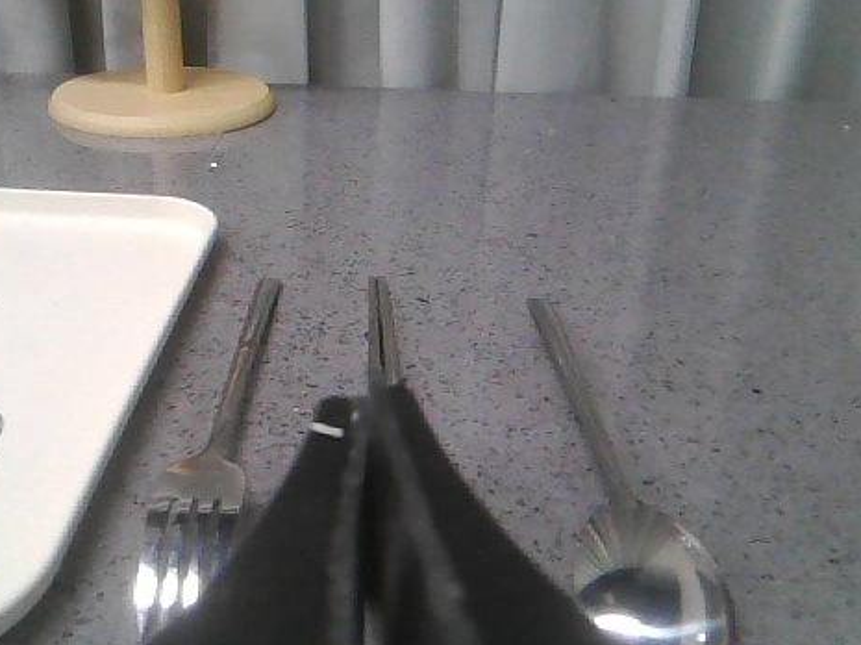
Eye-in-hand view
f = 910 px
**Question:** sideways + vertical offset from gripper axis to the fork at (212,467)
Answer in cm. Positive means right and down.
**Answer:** [-4.5, 9.2]

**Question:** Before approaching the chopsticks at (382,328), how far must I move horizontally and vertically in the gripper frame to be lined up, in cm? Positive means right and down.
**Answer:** [0.6, 9.1]

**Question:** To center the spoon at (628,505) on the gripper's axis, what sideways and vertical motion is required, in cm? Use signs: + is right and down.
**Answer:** [7.3, 9.6]

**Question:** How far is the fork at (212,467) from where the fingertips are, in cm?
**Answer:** 16.3

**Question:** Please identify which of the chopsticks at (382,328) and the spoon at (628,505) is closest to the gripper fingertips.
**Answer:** spoon

